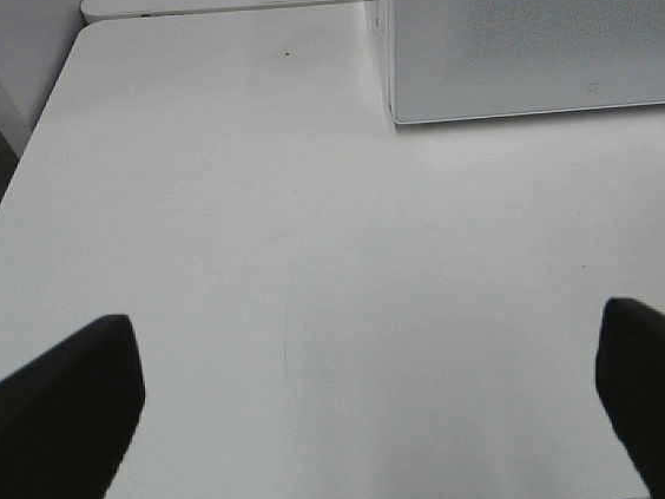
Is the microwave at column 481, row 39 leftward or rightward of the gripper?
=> right
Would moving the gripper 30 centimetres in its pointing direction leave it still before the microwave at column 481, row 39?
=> yes
